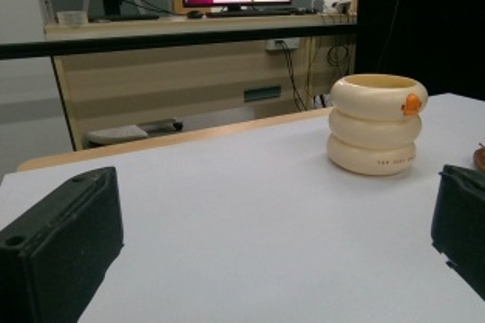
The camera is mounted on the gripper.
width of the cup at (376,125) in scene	9.6 cm
